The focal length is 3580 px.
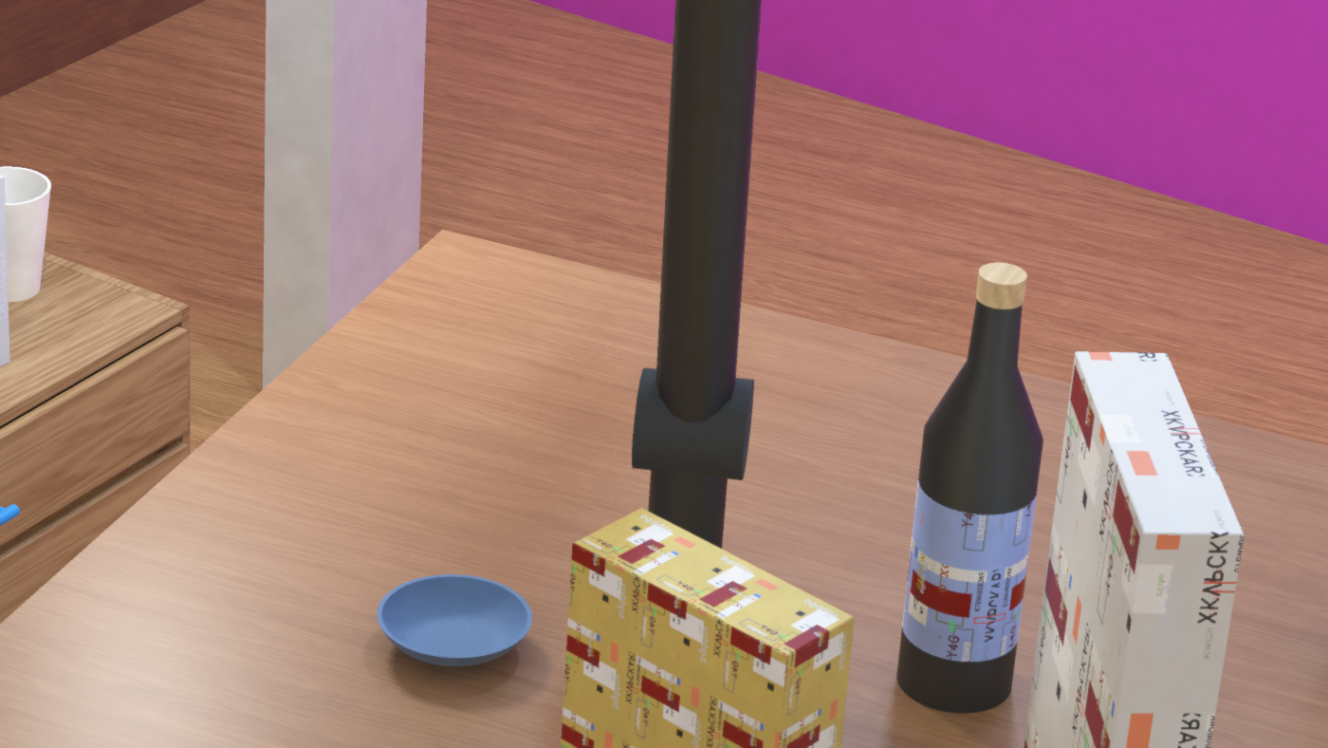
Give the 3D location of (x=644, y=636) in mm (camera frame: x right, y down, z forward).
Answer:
(-11, 151, 2059)

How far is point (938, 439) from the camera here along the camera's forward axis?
2246 millimetres

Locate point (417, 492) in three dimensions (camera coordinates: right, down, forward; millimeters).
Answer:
(-174, 83, 2525)

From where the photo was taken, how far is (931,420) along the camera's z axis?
2259 mm

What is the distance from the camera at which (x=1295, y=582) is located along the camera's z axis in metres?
2.49

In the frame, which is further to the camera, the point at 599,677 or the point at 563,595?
the point at 563,595

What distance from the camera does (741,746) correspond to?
2034 mm

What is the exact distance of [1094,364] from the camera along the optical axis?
2124mm

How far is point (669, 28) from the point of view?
5543mm

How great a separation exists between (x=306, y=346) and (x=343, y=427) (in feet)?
6.08

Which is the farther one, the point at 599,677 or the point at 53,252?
the point at 53,252

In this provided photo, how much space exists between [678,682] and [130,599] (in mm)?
490

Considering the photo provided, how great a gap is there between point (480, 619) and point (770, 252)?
8.517ft

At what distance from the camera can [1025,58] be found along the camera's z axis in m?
5.22

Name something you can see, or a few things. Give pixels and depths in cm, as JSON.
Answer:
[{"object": "bowl", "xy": [454, 619], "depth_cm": 237.5}]

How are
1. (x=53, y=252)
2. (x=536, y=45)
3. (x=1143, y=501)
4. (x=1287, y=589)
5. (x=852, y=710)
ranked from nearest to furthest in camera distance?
1. (x=1143, y=501)
2. (x=852, y=710)
3. (x=1287, y=589)
4. (x=53, y=252)
5. (x=536, y=45)

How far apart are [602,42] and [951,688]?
332.1 cm

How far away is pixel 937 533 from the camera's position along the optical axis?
7.438ft
